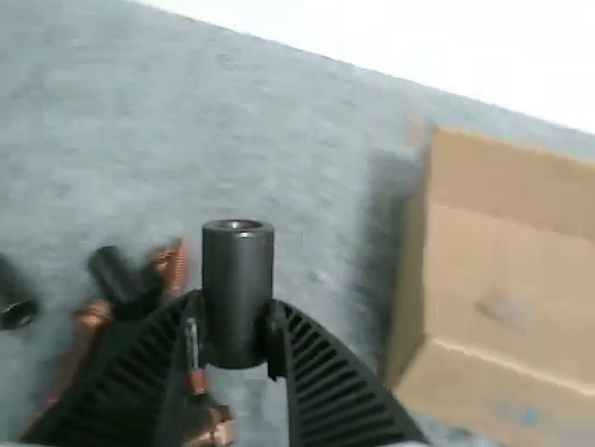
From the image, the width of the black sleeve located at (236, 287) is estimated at 1.8 cm.
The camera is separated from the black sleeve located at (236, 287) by 12.2 cm.
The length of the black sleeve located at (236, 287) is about 3.9 cm.
